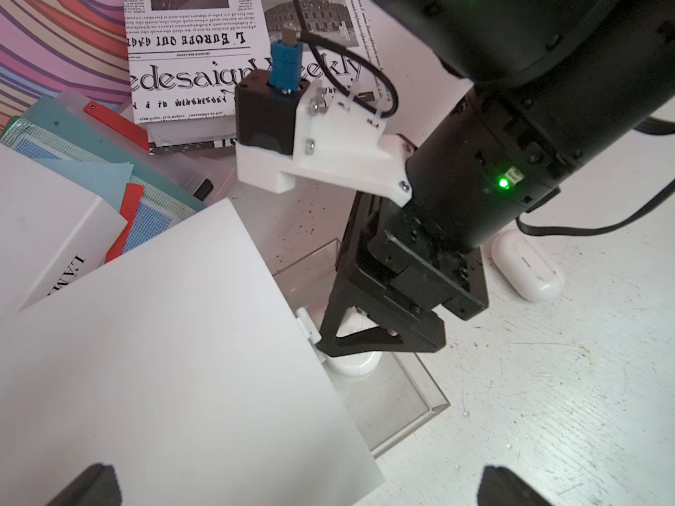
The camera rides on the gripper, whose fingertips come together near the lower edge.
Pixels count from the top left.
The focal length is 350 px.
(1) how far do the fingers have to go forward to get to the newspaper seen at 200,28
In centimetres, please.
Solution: 37.0 centimetres more.
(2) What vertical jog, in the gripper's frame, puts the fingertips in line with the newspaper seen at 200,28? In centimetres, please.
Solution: Move 14.9 centimetres up.
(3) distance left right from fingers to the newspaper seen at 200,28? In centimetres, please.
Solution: Close to 11.7 centimetres to the left.
